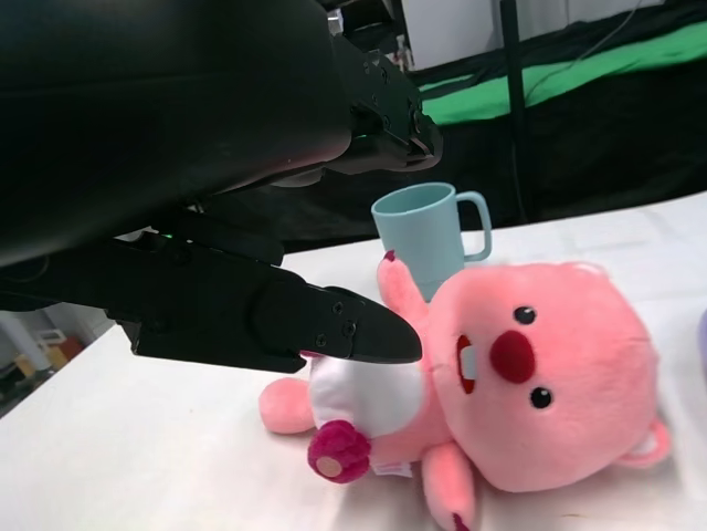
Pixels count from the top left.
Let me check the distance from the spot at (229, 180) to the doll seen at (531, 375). Roughly 170 millimeters in a straight line.
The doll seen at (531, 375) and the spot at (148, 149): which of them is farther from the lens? The doll seen at (531, 375).
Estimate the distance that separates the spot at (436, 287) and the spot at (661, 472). Estimated: 236 millimeters.
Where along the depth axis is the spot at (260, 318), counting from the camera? Its depth is about 106 millimeters.
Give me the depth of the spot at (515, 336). Around 201 millimeters.
